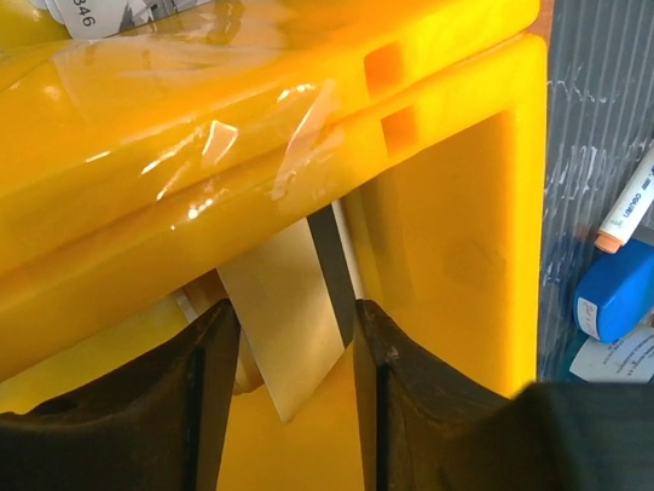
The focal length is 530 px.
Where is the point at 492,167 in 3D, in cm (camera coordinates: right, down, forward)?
(3.3, -1.6, 10.6)

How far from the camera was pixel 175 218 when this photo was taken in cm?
6.7

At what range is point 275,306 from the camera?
0.469 feet

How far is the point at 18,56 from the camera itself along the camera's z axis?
0.10 meters

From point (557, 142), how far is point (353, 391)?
143 millimetres

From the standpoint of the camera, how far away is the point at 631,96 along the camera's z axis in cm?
24.1

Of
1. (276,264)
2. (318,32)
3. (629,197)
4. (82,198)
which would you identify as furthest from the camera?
(629,197)

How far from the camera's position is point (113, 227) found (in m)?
0.07

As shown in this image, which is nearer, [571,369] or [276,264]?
[276,264]

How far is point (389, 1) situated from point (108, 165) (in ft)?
0.18

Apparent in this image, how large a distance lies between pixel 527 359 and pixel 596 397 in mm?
113

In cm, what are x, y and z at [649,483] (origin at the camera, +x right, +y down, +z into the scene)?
(1.9, 1.4, 3.0)

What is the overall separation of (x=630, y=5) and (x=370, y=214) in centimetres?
15.4

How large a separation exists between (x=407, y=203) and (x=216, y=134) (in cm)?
8.2

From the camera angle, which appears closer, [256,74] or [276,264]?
[256,74]

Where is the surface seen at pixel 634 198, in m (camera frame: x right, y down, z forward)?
(0.143, -0.022, 0.245)

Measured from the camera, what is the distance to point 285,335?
0.493ft

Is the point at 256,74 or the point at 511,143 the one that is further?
the point at 511,143

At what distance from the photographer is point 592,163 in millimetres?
249

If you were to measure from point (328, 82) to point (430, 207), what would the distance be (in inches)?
2.58

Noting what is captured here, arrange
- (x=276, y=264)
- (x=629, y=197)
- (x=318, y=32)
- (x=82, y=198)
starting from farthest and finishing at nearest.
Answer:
(x=629, y=197)
(x=276, y=264)
(x=318, y=32)
(x=82, y=198)

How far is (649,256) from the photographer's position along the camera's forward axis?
251 mm

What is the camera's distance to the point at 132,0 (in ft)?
0.40
